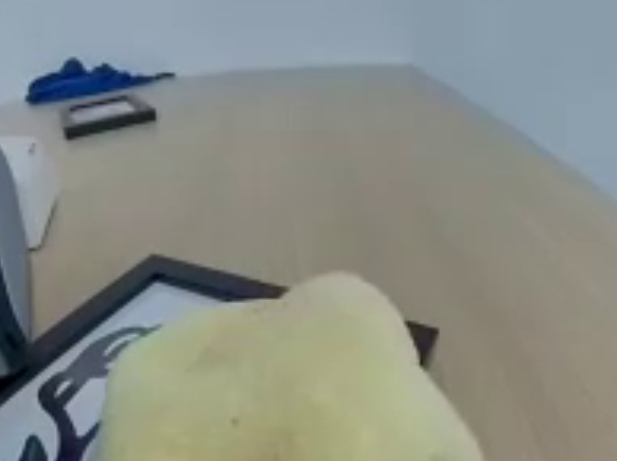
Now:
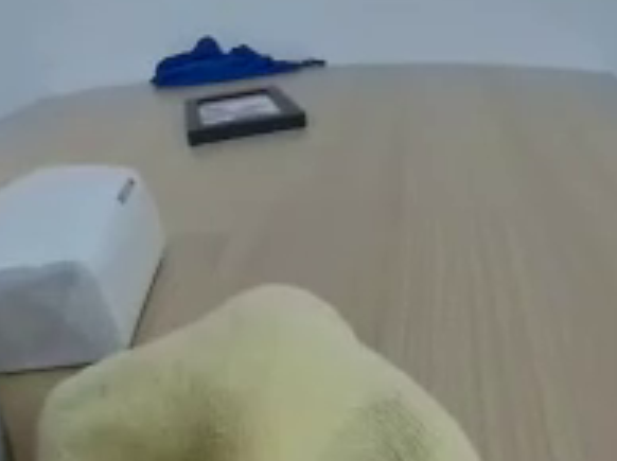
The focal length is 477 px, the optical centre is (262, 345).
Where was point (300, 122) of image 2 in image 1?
[151, 117]
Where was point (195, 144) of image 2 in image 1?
[70, 139]
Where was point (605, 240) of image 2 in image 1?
[356, 158]
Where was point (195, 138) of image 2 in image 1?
[70, 134]
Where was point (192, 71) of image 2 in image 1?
[61, 88]
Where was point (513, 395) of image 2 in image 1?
[275, 225]
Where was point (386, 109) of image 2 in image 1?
[219, 103]
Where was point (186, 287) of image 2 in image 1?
[76, 210]
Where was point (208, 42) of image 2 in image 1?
[73, 63]
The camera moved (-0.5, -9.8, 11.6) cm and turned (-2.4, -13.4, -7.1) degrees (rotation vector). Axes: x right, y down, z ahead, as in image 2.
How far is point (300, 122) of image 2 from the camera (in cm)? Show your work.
Match in image 1: (151, 117)
Lens distortion: too large to triangulate
Estimated depth ≈ 41.9 cm
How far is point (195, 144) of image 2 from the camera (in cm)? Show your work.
Match in image 1: (70, 139)
Lens distortion: too large to triangulate
Estimated depth ≈ 41.7 cm
